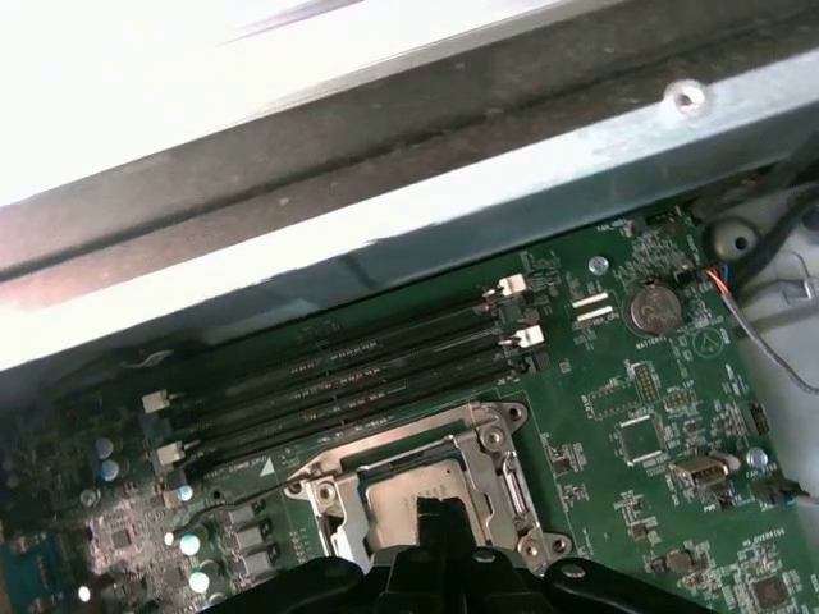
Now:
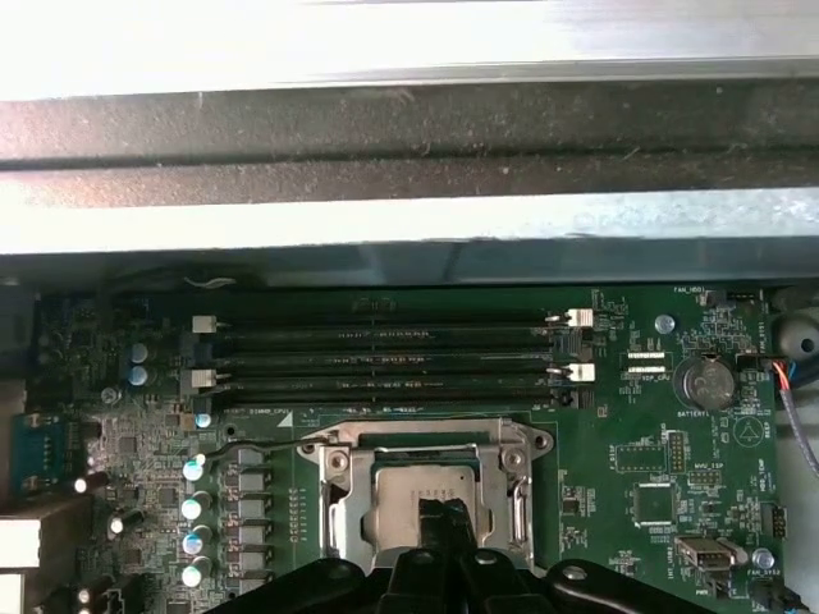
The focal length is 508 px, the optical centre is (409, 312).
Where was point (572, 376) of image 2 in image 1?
[522, 343]
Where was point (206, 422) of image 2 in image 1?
[189, 494]
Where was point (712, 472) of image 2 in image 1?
[685, 392]
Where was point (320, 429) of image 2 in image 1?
[301, 466]
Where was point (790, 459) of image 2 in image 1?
[754, 356]
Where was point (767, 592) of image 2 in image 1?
[768, 489]
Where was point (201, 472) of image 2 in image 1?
[199, 543]
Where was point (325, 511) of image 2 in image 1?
[328, 543]
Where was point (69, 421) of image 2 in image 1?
[57, 533]
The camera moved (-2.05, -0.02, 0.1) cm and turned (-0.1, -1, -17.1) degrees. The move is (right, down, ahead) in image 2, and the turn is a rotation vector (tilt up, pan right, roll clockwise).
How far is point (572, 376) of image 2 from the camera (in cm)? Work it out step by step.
Same point in image 1: (522, 343)
Lens distortion: small
Corrected for the turn = (522, 343) rotated by (0.1, 1, 17.1) degrees = (517, 376)
Parallax in x = 517 - 572 = -55 px
Pixels from centre = 517 - 409 = 108 px
Depth = (focal length * move right - pixels from centre * move ahead) / parallax = (508 * (-2.05) - 108 * 0.1) / (-55) = (-1041.4 - 10.8) / (-55) = -1052.2 / (-55) = 19.1 cm
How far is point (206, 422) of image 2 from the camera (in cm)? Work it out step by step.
Same point in image 1: (189, 494)
Lens distortion: small
Corrected for the turn = (189, 494) rotated by (0.1, 1, 17.1) degrees = (156, 421)
Parallax in x = 156 - 206 = -50 px
Pixels from centre = 156 - 409 = -253 px
Depth = (focal length * move right - pixels from centre * move ahead) / parallax = (508 * (-2.05) - (-253) * 0.1) / (-50) = (-1041.4 - (-25.3)) / (-50) = -1016.1 / (-50) = 20.3 cm
